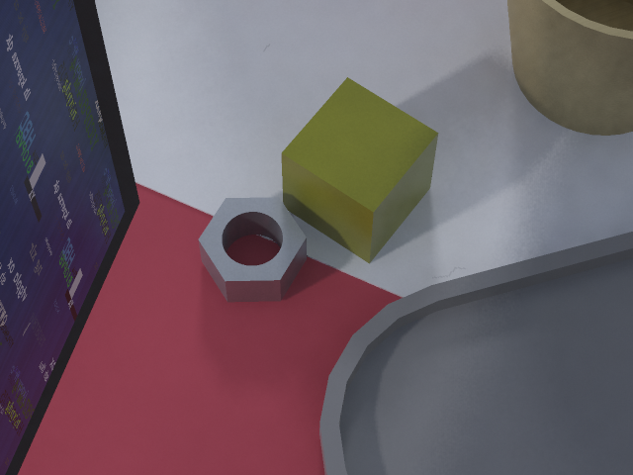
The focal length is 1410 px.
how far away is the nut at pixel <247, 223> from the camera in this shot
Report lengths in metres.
about 0.50 metres
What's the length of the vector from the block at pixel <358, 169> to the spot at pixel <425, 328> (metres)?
about 0.06 metres
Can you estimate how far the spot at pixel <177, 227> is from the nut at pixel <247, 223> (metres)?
about 0.03 metres
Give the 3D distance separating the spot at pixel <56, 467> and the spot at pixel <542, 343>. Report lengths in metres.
about 0.17 metres
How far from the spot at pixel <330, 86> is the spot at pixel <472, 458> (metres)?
about 0.15 metres
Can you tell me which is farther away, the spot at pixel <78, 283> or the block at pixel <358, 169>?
the block at pixel <358, 169>
